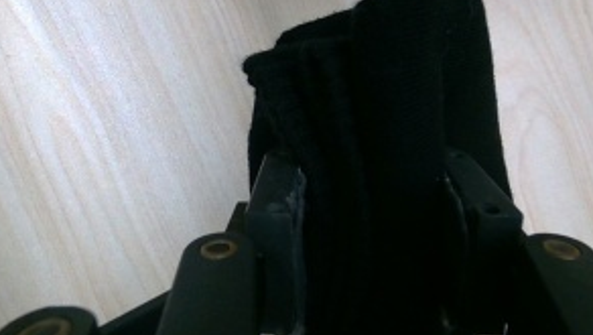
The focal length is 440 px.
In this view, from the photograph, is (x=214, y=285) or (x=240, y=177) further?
(x=240, y=177)

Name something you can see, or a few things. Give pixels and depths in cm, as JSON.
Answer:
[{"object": "wooden table", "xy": [49, 112], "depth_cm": 17.6}]

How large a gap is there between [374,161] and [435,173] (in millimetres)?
13

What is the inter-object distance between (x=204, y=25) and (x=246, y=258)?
0.436 feet

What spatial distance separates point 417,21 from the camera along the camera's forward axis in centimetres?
8.3

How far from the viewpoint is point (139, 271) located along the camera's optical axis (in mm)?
186

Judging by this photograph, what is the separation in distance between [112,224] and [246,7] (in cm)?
10.3

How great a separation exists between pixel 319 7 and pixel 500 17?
0.083m

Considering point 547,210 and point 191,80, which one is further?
point 547,210

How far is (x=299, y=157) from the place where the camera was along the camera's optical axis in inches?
3.63

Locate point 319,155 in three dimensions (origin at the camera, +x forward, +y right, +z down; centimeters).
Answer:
(9.2, 0.5, -0.3)

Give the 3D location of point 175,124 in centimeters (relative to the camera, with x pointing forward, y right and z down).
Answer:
(18.1, -4.8, -1.7)

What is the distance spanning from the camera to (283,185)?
0.085 m

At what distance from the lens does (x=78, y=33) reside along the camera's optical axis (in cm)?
17.3

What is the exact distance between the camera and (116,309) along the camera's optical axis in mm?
187

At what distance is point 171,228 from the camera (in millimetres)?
186

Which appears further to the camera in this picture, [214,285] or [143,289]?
[143,289]

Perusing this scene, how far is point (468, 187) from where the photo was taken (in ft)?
0.269
